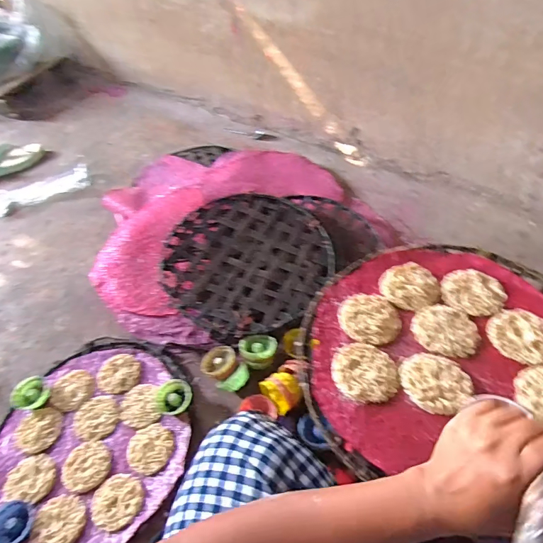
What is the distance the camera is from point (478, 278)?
1.892 ft

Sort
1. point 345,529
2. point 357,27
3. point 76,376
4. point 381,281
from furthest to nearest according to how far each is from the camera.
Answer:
point 357,27, point 76,376, point 381,281, point 345,529

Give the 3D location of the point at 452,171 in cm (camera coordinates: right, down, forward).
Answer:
(45.1, -24.9, 101.3)

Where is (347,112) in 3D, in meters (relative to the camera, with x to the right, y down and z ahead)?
(0.205, -0.426, 1.097)

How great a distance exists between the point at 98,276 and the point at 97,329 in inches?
4.68

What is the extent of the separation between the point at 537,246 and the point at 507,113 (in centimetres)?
29.4

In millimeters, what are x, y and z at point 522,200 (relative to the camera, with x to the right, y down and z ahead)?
(579, -163, 935)

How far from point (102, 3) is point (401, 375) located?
5.441ft

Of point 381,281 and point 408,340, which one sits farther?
point 381,281

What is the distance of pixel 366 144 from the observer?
112.2 cm

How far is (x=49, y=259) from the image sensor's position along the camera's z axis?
105.5 cm

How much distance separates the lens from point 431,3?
82.7 centimetres

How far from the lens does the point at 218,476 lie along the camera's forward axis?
50.0 cm

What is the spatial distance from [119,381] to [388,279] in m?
0.528

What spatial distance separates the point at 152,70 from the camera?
1.525m

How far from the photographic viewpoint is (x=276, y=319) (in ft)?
2.581

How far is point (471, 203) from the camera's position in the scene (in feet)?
3.232

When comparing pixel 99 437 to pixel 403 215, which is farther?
pixel 403 215

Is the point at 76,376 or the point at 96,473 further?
the point at 76,376

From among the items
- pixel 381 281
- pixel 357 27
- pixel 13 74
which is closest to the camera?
pixel 381 281

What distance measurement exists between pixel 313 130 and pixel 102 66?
0.972 meters

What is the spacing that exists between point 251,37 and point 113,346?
91.4cm

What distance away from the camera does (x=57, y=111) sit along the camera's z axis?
157.2 cm
